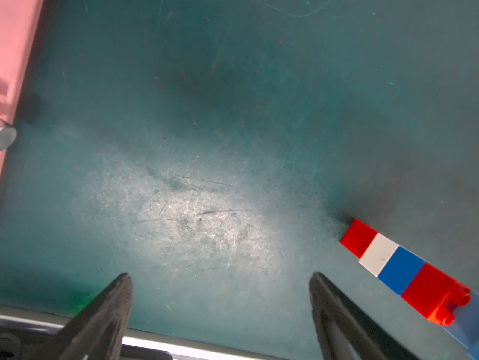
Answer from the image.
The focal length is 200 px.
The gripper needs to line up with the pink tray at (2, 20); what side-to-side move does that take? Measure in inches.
5.2 to the left
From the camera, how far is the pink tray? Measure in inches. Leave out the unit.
4.8
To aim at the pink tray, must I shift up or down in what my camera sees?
up
